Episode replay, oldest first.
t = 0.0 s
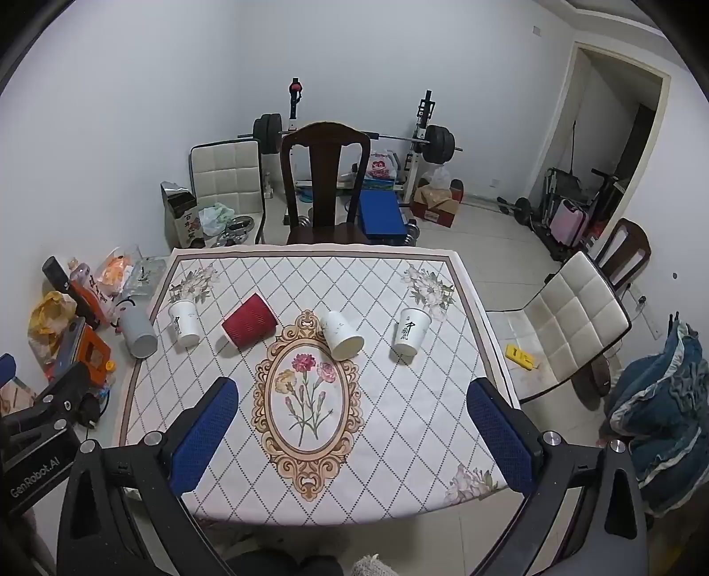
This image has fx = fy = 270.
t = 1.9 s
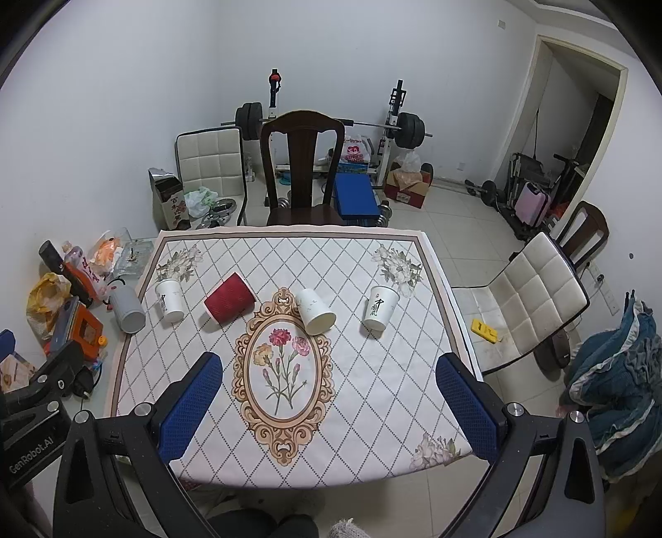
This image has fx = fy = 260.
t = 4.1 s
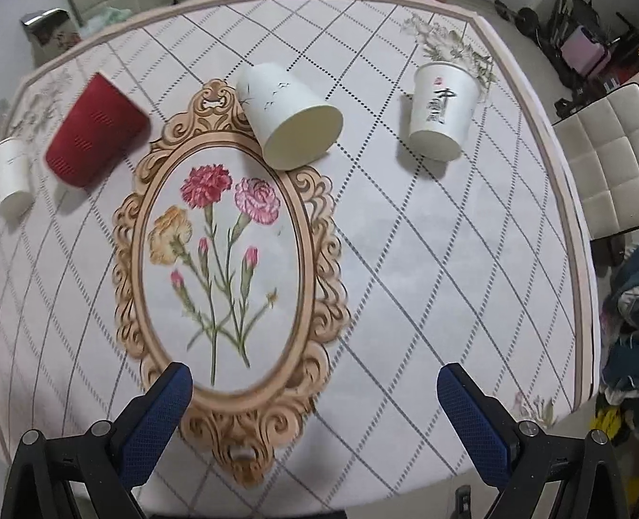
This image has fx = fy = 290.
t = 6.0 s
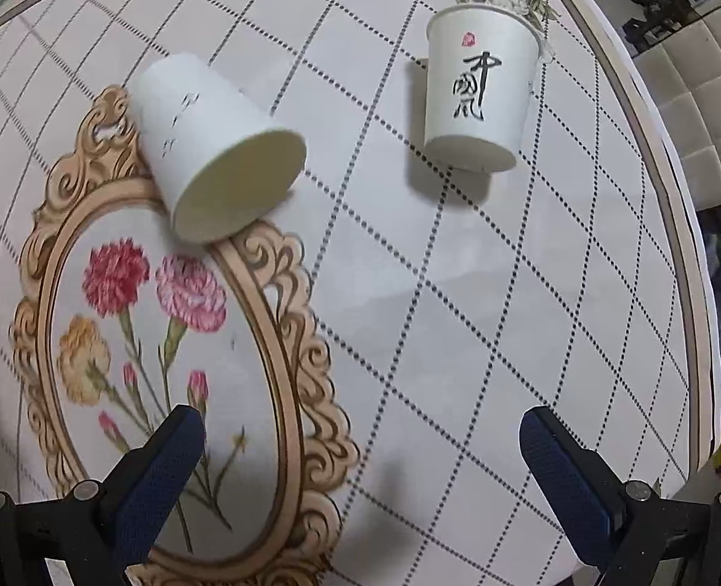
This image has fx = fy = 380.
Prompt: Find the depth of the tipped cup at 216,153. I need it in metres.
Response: 0.129 m from the camera.

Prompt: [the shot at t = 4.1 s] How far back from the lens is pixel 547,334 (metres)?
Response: Its depth is about 0.251 m.

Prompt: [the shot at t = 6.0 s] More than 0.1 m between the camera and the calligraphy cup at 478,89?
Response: Yes

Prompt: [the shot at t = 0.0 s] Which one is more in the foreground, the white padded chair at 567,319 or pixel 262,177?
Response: It looks like the white padded chair at 567,319 is nearer.

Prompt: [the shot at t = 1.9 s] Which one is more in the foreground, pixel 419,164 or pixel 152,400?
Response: That would be pixel 152,400.

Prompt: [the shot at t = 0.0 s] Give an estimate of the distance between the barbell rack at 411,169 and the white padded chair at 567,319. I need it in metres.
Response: Just about 1.704 m.

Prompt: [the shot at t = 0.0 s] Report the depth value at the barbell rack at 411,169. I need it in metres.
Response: The camera is 2.033 m from the barbell rack at 411,169.

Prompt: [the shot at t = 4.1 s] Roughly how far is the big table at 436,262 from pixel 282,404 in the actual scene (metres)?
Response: Approximately 0.181 m.

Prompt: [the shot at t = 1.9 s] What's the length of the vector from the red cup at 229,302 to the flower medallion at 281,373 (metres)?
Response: Around 0.188 m, point to point.

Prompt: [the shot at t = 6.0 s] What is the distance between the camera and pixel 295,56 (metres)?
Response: About 0.208 m from the camera.

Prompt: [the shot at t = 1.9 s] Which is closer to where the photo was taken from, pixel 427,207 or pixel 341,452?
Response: I'd say pixel 341,452.

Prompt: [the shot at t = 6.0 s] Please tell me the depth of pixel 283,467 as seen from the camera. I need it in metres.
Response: 0.190 m.

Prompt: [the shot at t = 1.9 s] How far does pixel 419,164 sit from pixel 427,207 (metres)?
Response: approx 0.433 m

